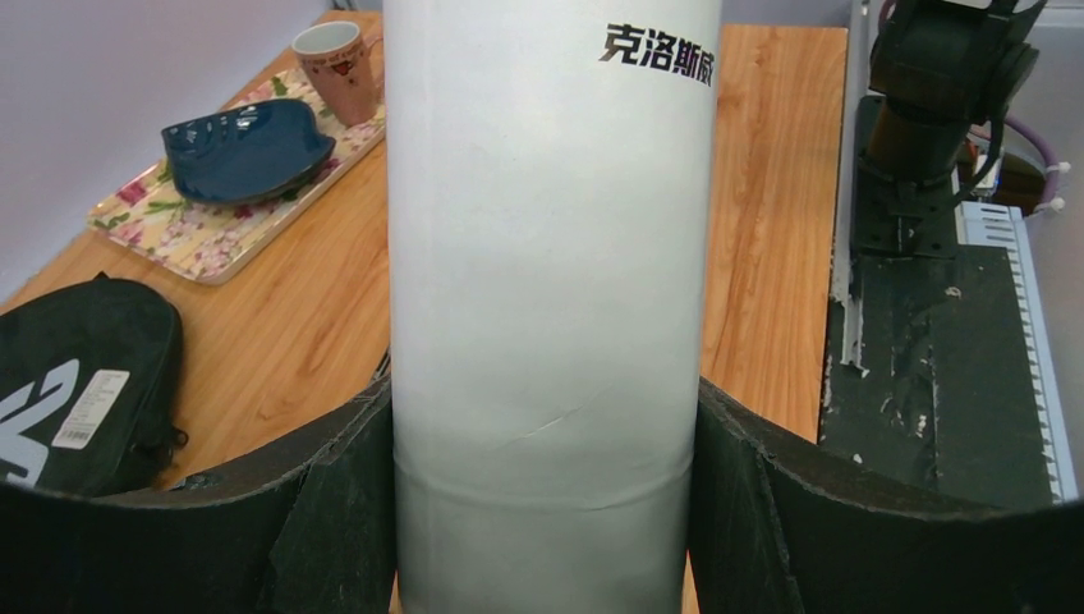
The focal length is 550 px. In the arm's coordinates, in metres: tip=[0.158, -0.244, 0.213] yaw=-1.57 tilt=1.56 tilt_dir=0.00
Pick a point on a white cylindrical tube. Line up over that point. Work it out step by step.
White cylindrical tube: pixel (551, 95)
Going straight down, the gripper lands at: (546, 377)
Offset right in the picture ≈ 0.015 m
Offset up in the picture ≈ -0.005 m, after correcting for the viewing angle (in raw pixels, the point is above the landing spot)
Picture right, in the arm's axes = (cos(yaw), sin(yaw)) = (cos(-1.57), sin(-1.57)) = (0.001, -1.000)
Picture up, in the arm's axes = (-sin(yaw), cos(yaw)) = (1.000, 0.001)
Move = offset right · picture right + offset up · picture up = 0.015 · (0.001, -1.000) + (-0.005) · (1.000, 0.001) = (-0.005, -0.015) m
Target = tip + move = (0.158, -0.244) + (-0.005, -0.015) = (0.153, -0.259) m
Distance to move = √((-0.005)² + (-0.015)²) = 0.016 m
Lined up already (within 0.02 m)? 0.016 < 0.02, so yes
